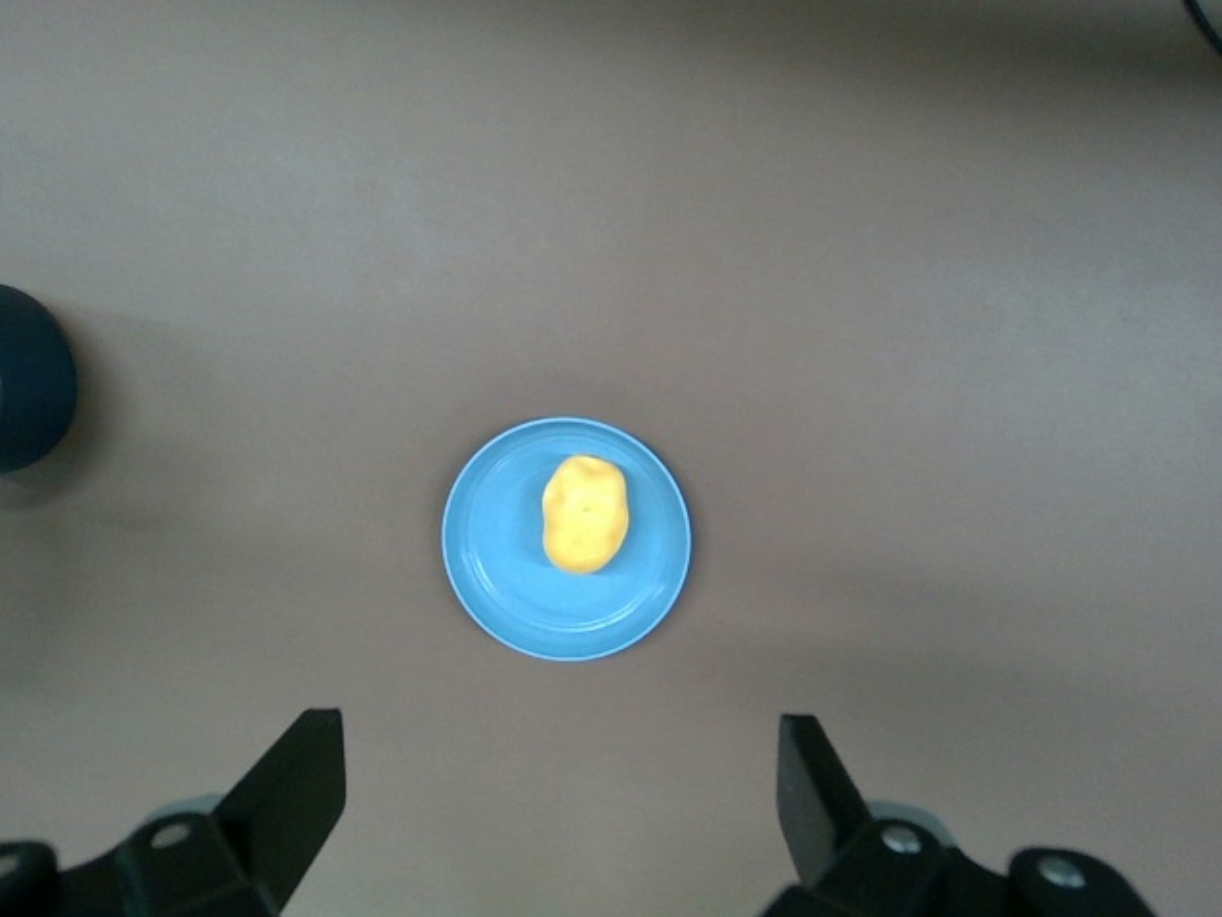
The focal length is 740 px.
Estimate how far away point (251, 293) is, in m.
0.59
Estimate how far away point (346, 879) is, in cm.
66.3
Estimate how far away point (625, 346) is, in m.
0.59
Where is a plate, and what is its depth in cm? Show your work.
Position in the image: (548, 612)
Opposite edges: (443, 539), (690, 539)
Apparent size = 690 - 443 = 247 px
Real size ≈ 19.9 cm
Depth = focal length · real size / apparent size = 740 · 19.9 / 247 = 59.6 cm
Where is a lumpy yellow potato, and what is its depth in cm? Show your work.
Position in the image: (587, 488)
Opposite edges: (586, 455), (586, 572)
Apparent size = 572 - 455 = 117 px
Real size ≈ 8.9 cm
Depth = focal length · real size / apparent size = 740 · 8.9 / 117 = 56.3 cm
